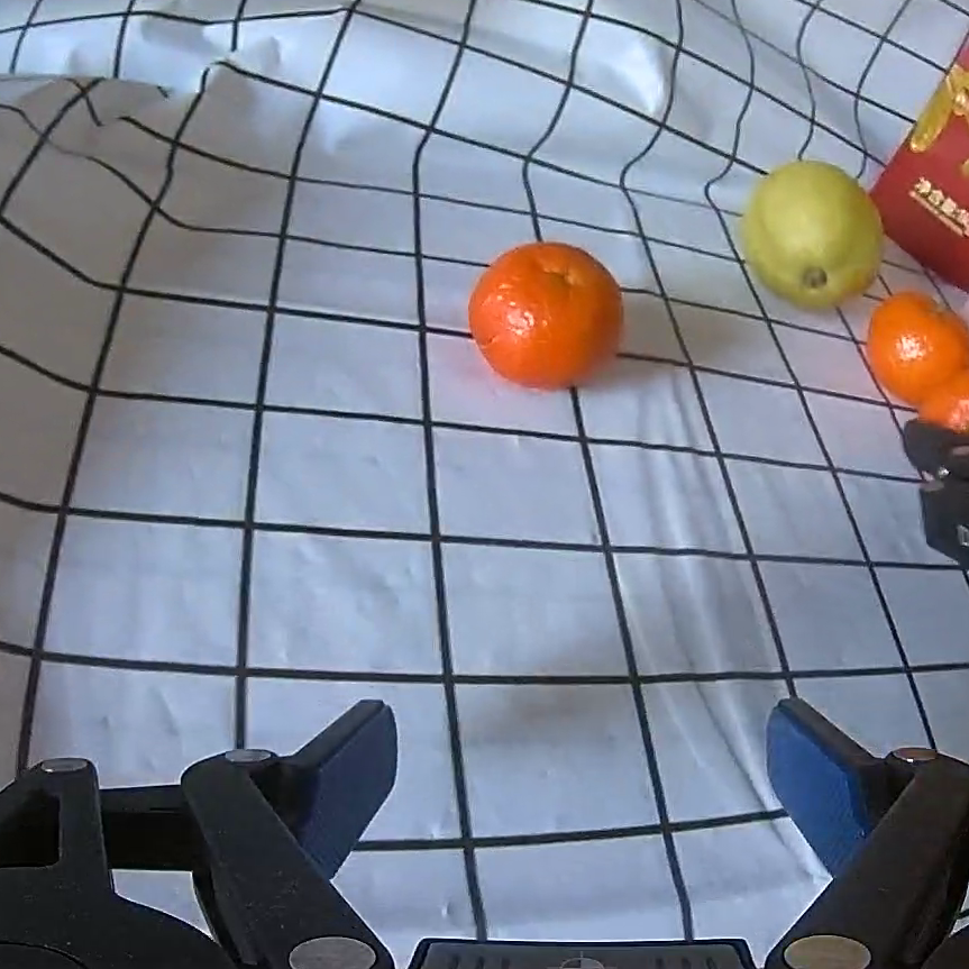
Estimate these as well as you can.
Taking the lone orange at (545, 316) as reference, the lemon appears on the right side in the photo.
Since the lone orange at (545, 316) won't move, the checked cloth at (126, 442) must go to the right in the image to meet it.
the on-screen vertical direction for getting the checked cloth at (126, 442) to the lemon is up
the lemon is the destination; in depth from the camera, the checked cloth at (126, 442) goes farther
